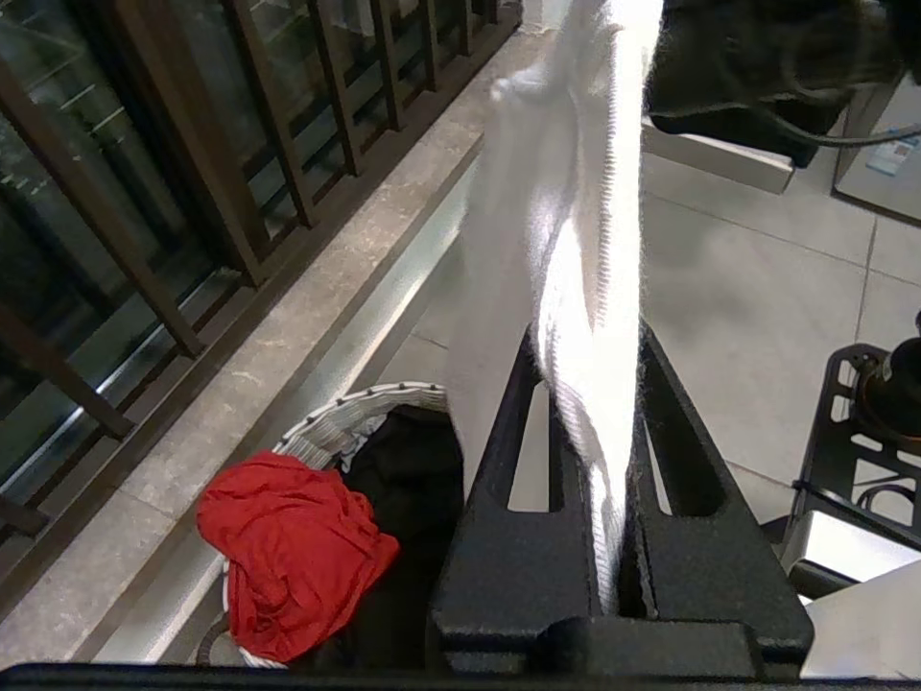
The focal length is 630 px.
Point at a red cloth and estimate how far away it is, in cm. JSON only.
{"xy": [285, 521], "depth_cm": 69.1}
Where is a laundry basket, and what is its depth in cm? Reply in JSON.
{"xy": [332, 433], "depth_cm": 81.8}
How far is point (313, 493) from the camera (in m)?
0.711
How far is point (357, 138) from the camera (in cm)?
101.8
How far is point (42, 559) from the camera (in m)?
0.723
